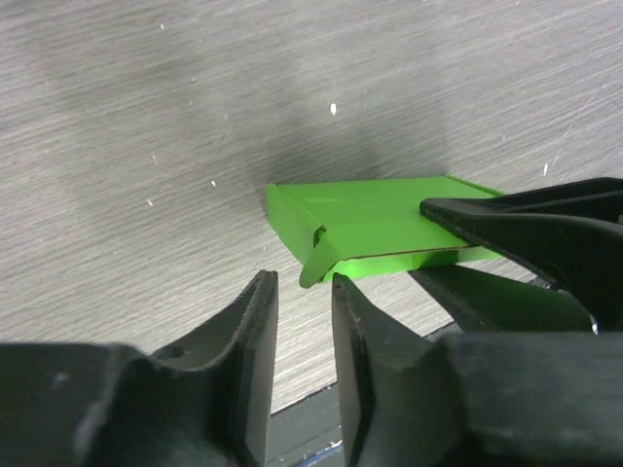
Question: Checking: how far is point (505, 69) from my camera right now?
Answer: 10.0 inches

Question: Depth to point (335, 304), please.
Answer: 5.2 inches

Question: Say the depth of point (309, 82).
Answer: 8.3 inches

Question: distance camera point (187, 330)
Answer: 9.1 inches

